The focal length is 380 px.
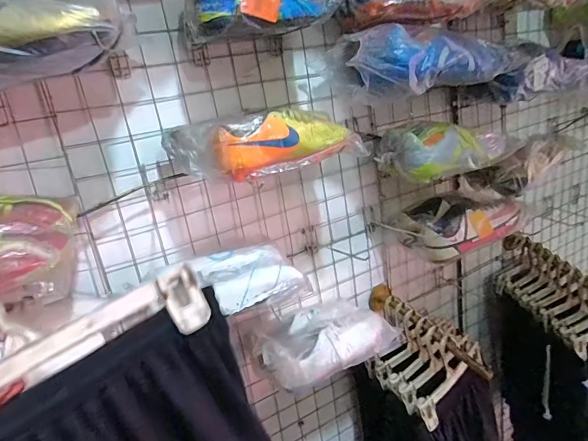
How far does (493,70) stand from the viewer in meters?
0.679

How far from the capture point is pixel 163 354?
14.02 inches

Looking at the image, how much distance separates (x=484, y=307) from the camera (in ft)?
3.851

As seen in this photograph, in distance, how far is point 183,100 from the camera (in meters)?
0.648

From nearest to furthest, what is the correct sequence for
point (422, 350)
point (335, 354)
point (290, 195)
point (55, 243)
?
1. point (55, 243)
2. point (335, 354)
3. point (290, 195)
4. point (422, 350)

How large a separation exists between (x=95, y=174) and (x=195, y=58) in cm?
25.3

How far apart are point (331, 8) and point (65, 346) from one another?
534 mm

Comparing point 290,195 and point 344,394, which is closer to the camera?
point 290,195

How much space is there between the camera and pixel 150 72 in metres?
0.614

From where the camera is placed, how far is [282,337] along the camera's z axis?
2.435ft

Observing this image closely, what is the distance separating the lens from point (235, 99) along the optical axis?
69.1cm

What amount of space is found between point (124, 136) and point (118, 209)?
123 millimetres

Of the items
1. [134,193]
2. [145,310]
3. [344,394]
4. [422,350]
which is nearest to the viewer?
[145,310]

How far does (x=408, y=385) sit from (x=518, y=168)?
522mm

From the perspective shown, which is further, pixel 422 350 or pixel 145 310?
pixel 422 350

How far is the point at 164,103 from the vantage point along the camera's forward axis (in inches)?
25.00

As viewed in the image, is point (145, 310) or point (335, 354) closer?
point (145, 310)

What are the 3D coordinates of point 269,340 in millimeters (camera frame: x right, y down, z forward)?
(-46, 219, 716)

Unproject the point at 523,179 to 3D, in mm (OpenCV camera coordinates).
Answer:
(506, -91, 839)

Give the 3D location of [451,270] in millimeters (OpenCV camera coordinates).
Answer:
(433, 135, 1064)

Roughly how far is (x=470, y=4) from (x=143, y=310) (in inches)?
26.95

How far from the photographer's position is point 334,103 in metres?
0.784

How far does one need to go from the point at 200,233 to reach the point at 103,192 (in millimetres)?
181
